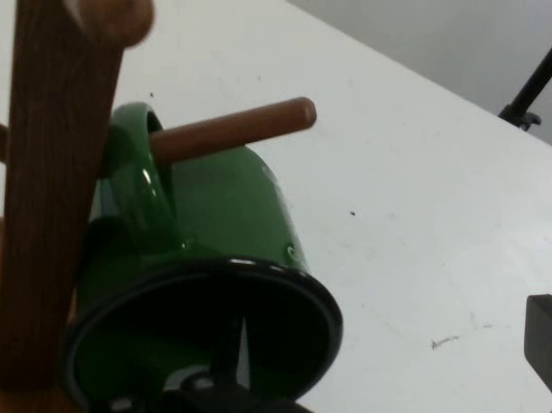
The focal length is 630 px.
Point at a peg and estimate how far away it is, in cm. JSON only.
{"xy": [236, 125], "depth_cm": 17.5}
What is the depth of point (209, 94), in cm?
44.2
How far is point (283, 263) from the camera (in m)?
0.189
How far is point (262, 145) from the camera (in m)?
0.431
